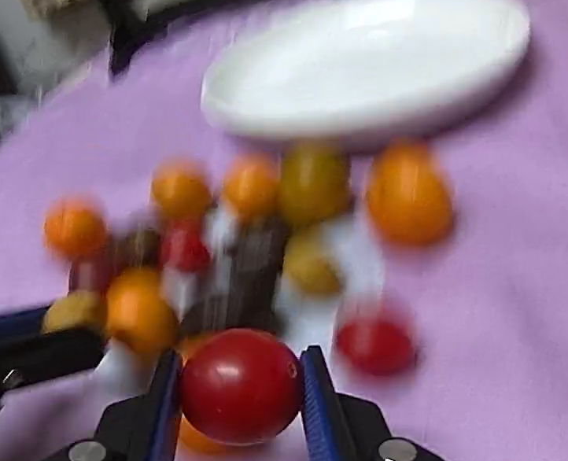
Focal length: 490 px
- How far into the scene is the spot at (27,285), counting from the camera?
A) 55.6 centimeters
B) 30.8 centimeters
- B
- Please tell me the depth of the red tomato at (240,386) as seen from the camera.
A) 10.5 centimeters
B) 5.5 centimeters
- A
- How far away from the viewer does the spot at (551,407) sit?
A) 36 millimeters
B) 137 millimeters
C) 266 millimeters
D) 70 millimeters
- B
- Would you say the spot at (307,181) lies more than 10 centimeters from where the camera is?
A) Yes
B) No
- A
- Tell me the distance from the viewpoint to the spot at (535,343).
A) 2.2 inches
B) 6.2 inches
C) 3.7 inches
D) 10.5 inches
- B
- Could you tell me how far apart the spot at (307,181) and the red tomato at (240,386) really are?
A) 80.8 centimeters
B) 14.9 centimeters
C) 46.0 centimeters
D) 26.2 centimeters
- B
